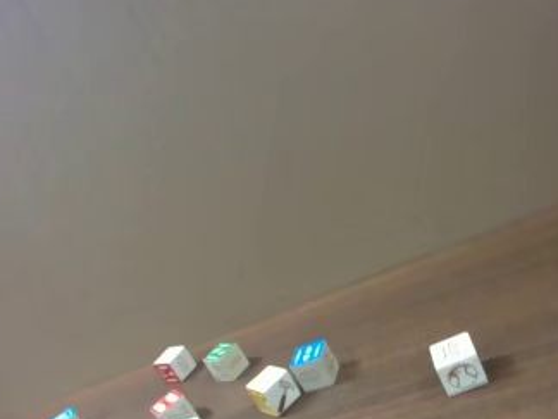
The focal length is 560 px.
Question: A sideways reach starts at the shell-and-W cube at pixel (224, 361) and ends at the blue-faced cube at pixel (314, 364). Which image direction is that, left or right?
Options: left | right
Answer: right

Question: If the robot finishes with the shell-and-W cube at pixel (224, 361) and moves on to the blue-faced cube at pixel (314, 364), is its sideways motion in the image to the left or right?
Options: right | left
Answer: right

